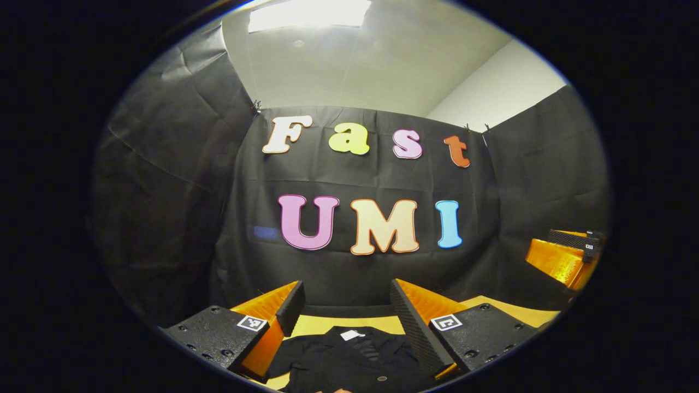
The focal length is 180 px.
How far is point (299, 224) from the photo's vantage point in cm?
80.8

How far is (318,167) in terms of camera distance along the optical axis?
89.3cm

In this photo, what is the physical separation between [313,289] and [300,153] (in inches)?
31.93

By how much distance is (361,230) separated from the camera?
2.590 ft

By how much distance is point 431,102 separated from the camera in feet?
6.073

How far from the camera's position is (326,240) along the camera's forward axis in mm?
780

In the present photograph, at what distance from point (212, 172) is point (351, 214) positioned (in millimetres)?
753

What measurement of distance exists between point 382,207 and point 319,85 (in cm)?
215.1

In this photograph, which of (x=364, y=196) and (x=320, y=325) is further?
(x=364, y=196)

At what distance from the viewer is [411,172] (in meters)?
0.877

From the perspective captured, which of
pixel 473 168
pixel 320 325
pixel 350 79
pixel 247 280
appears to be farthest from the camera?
pixel 350 79

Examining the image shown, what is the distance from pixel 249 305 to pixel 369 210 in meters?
0.755

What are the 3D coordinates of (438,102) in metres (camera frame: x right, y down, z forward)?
(1.251, -1.510, 1.820)

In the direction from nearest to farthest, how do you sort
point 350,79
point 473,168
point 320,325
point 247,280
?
point 320,325, point 247,280, point 473,168, point 350,79

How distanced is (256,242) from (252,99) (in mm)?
1070

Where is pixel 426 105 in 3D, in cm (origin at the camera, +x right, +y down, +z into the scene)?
(110.3, -150.3, 195.6)

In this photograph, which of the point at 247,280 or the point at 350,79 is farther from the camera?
the point at 350,79

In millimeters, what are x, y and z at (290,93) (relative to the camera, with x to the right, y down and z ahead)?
(-856, -1750, 2001)

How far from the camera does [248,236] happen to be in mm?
799

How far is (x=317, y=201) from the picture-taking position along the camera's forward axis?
83.1 cm

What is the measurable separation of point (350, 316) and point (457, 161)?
3.755ft

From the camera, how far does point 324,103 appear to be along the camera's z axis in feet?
7.297
